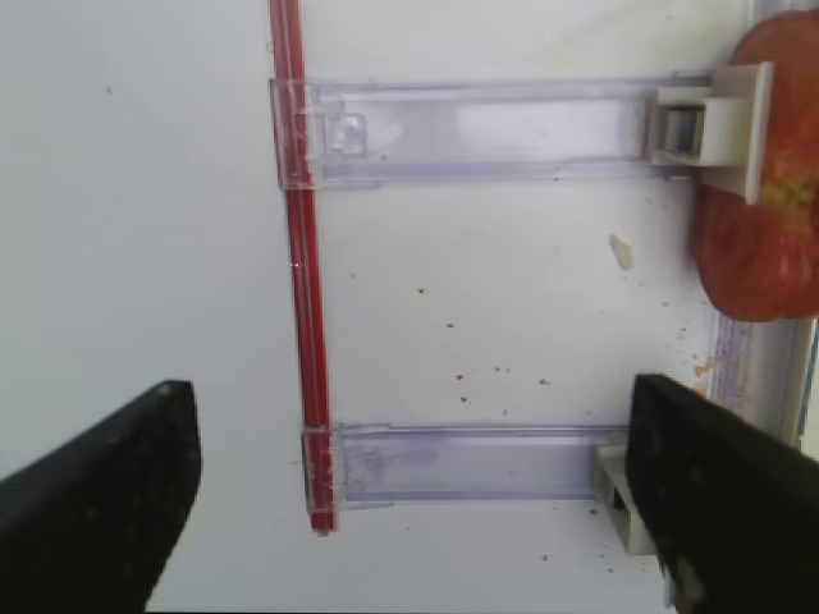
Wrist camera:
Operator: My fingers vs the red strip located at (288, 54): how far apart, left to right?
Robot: 4.3 centimeters to the left
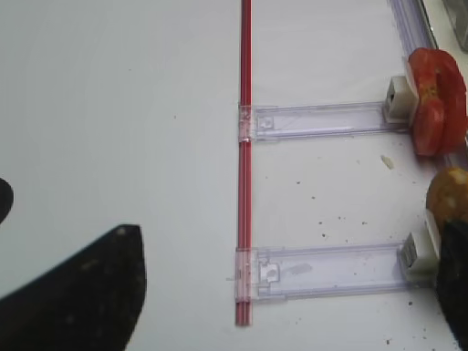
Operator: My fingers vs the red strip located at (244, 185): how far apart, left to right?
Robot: 3.6 centimeters to the left
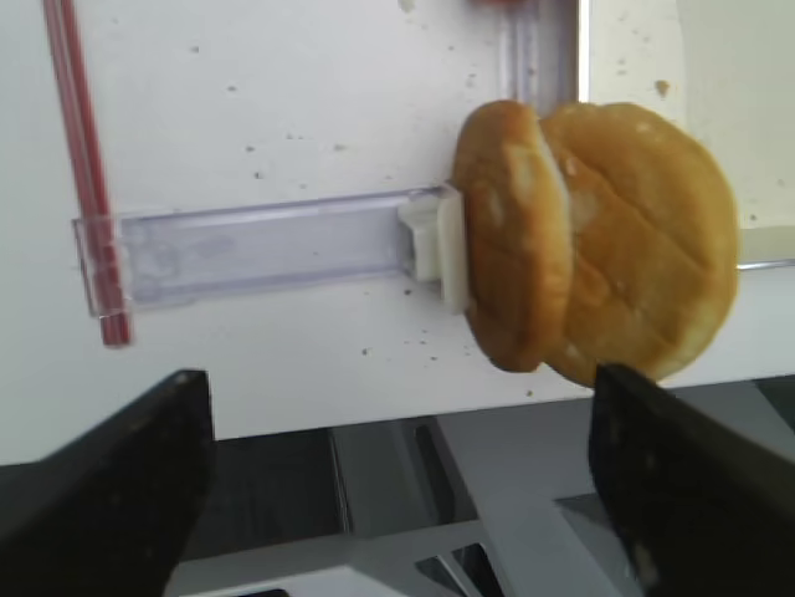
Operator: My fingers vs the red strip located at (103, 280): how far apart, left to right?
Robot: 11.7 centimeters to the left
